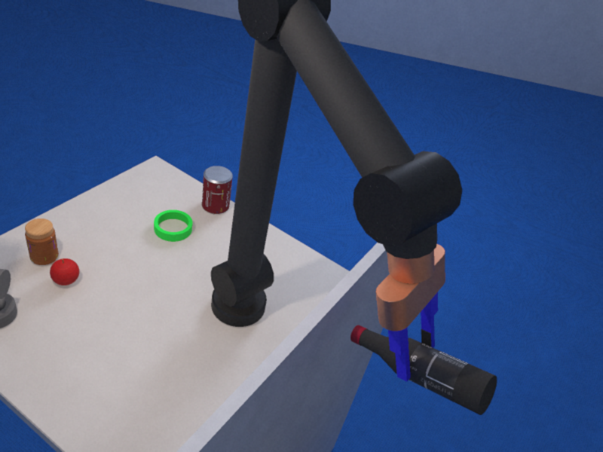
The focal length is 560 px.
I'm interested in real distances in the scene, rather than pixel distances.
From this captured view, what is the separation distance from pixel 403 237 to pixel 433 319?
0.244 m

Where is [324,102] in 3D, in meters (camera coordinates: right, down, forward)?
(0.030, -0.162, 0.726)

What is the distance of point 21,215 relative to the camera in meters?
2.418

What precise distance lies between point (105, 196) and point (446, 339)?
149.0cm

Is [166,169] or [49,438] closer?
[49,438]

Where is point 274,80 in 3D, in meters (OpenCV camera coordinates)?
(-0.041, -0.221, 0.849)

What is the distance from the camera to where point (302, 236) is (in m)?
2.620

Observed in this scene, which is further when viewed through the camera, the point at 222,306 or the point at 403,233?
the point at 222,306

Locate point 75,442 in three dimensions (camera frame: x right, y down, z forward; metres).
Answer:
(-0.391, 0.375, 0.962)

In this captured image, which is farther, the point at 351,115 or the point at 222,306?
the point at 222,306

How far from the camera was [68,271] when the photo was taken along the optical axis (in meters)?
1.184

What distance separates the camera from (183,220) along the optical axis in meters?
1.427

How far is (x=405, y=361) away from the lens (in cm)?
80.5

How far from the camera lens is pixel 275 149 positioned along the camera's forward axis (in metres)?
0.939

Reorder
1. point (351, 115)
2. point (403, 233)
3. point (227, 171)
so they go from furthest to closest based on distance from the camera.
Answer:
point (227, 171)
point (351, 115)
point (403, 233)

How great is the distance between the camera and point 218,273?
3.789 ft

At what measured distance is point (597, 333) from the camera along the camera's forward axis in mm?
2458

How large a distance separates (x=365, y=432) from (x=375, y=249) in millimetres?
1147

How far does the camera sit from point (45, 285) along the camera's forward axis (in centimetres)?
120.4

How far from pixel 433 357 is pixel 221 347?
1.634 ft

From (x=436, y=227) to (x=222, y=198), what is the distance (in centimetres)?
83.3

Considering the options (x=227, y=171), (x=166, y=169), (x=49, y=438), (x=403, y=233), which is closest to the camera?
(x=403, y=233)

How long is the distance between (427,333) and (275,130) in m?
0.403
